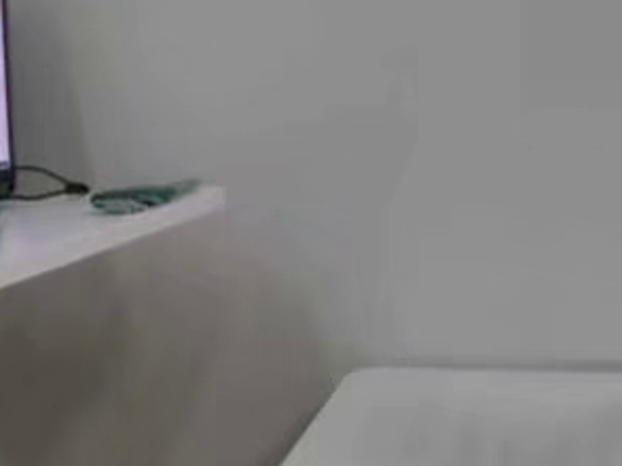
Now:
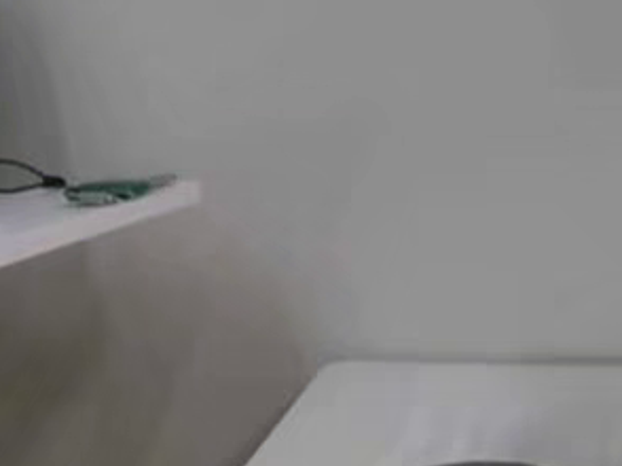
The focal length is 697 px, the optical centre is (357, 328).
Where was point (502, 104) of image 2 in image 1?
[530, 106]
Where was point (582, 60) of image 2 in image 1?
[613, 60]
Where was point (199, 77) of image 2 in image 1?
[222, 81]
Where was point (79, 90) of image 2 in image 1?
[101, 94]
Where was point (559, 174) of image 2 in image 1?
[589, 177]
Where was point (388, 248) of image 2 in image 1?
[413, 253]
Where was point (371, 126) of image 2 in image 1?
[396, 129]
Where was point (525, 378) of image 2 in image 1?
[554, 384]
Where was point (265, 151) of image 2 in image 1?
[288, 155]
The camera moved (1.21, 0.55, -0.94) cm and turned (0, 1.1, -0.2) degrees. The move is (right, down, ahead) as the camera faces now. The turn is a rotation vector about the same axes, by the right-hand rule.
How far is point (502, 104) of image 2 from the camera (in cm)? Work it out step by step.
Same point in image 1: (530, 106)
Lens distortion: small
Without the rotation = (530, 106) rotated by (0, -1.1, 0.2) degrees = (517, 108)
Shift in x = 517 - 502 = 15 px
Pixels from centre = 517 - 357 = 160 px
Depth = (focal length · move right - pixels from centre · move ahead) / shift = (697 · 1.21 - 160 · (-0.94)) / 15 = (843.37 - (-150.4)) / 15 = 993.77 / 15 = 66.3 cm
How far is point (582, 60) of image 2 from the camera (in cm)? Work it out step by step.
Same point in image 1: (613, 60)
Lens distortion: small
Without the rotation = (613, 60) rotated by (0, -1.1, 0.2) degrees = (599, 63)
Shift in x = 599 - 582 = 17 px
Pixels from centre = 599 - 357 = 242 px
Depth = (focal length · move right - pixels from centre · move ahead) / shift = (697 · 1.21 - 242 · (-0.94)) / 17 = (843.37 - (-227.48)) / 17 = 1070.85 / 17 = 63.0 cm
